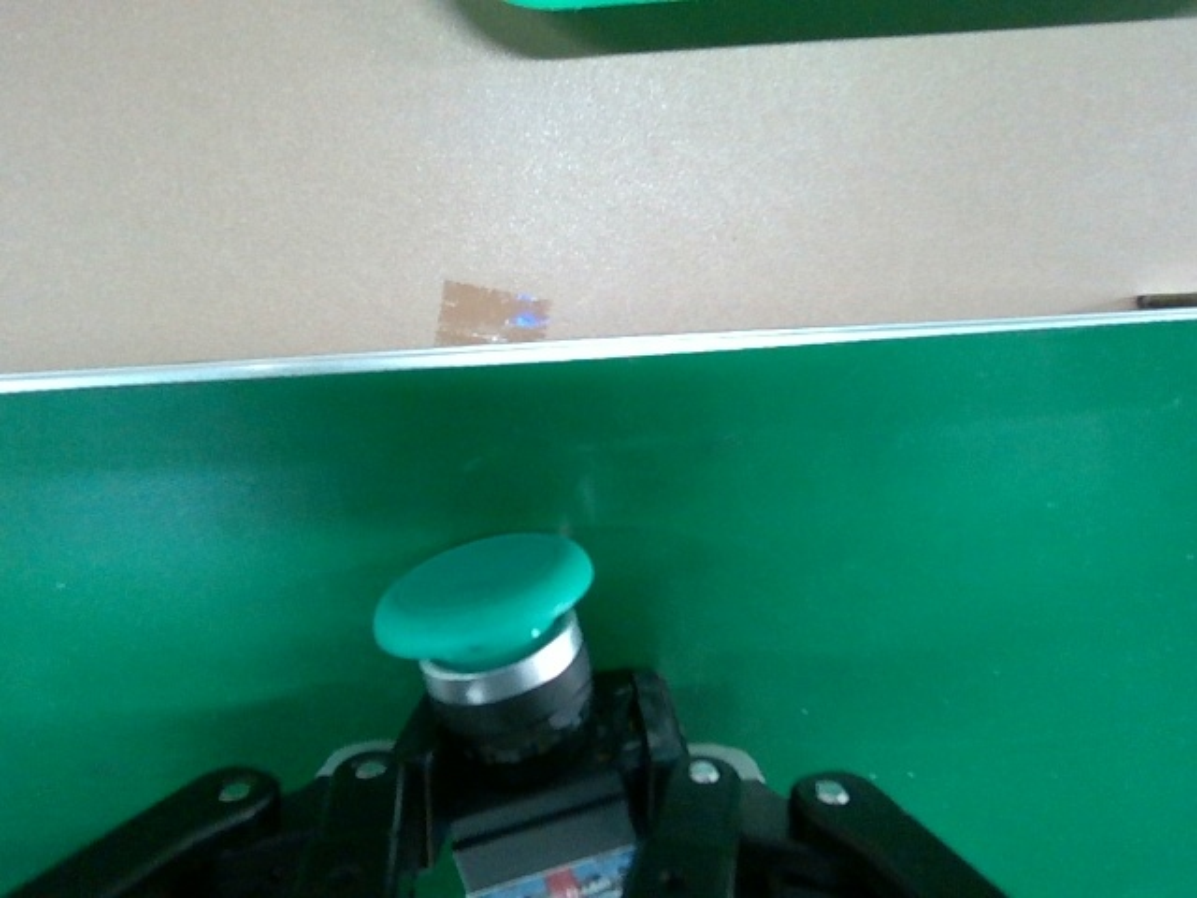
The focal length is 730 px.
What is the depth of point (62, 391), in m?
0.127
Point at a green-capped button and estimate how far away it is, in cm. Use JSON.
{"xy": [483, 599], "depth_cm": 12.4}
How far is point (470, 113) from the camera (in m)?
0.188
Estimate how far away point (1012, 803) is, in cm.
16.1
